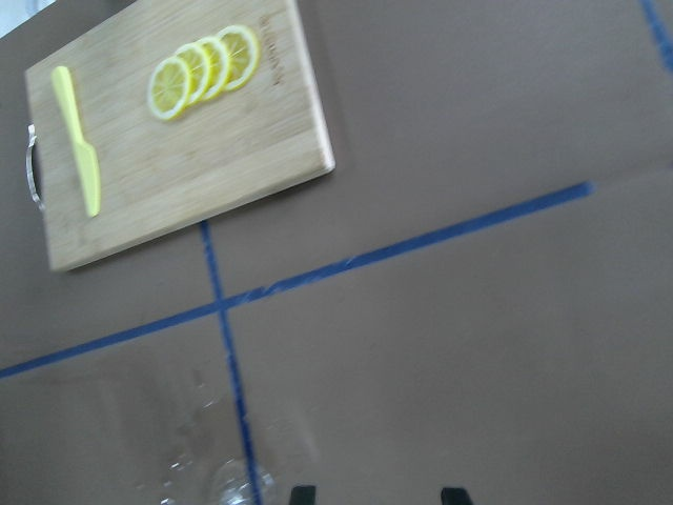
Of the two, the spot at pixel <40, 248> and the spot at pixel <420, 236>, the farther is the spot at pixel <40, 248>.
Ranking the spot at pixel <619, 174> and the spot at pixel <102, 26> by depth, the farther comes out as the spot at pixel <102, 26>.
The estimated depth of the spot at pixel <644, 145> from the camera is thirty-four centimetres.
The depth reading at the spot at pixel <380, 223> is forty centimetres.
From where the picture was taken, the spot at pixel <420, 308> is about thirty-nine centimetres away.
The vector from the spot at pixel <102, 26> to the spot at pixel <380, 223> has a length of thirty-eight centimetres.
